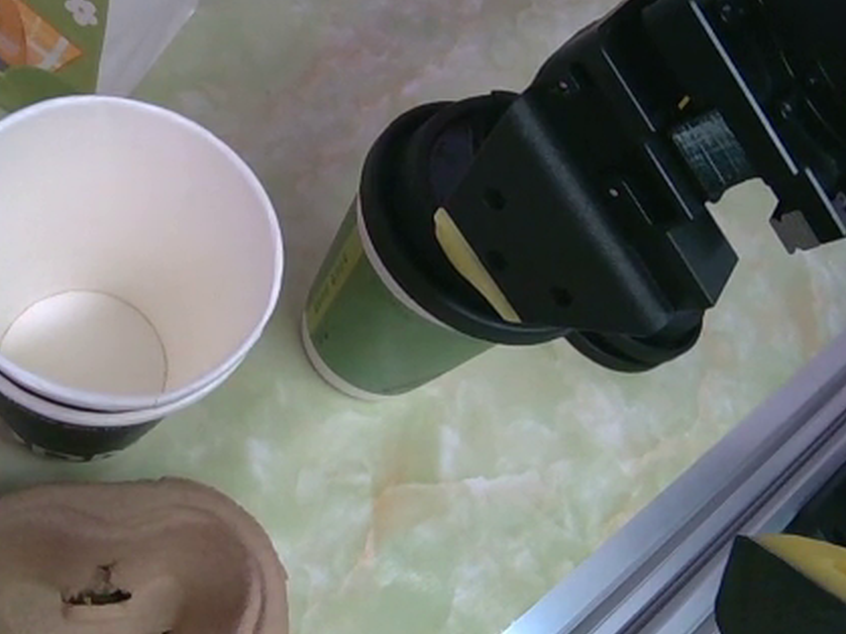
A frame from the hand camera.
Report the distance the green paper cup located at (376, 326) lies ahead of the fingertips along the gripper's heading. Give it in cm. 16.7
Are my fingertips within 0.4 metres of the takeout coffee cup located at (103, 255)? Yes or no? yes
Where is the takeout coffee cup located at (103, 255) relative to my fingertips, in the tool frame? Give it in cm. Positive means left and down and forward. (8.3, 6.0, 18.0)
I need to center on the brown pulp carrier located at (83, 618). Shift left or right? left
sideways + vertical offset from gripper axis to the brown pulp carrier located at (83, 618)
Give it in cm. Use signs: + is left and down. (8.1, 14.9)
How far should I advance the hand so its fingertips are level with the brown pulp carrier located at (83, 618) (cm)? 9.8
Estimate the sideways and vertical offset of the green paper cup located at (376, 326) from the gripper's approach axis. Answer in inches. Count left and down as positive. (-0.5, 3.1)
